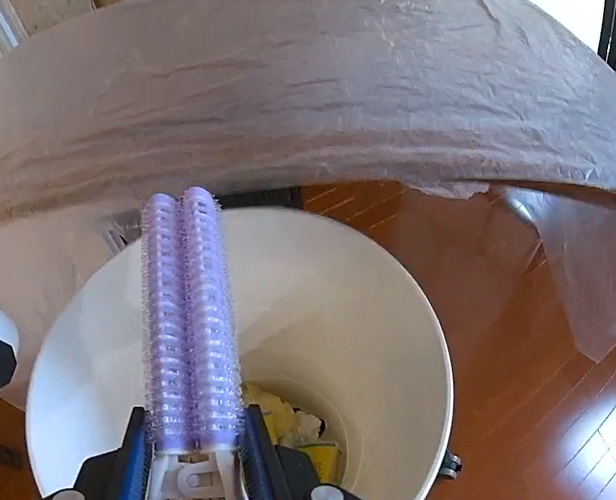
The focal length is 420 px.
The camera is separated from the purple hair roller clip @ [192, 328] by 4.2 in.
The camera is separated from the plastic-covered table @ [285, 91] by 10.1 in.
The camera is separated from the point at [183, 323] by 4.3 in.
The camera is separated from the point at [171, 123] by 9.6 in.
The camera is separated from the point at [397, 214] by 54.9 in.
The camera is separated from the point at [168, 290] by 4.4 in.
